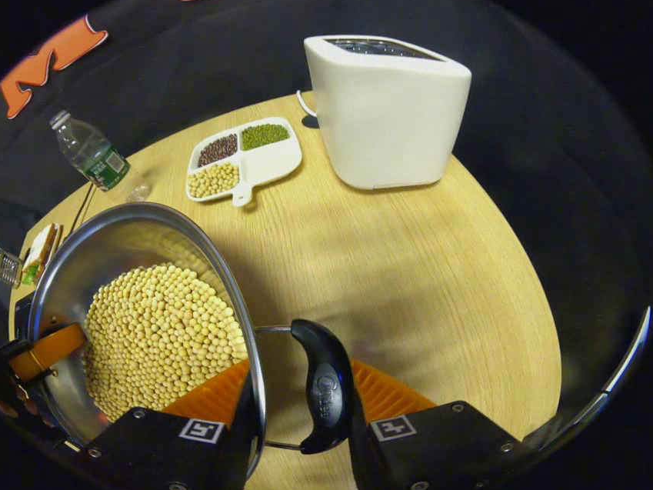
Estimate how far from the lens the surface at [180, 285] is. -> Approximately 18.8 centimeters
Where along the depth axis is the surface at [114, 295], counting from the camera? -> Approximately 18.4 centimeters
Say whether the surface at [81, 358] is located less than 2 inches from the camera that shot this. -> No
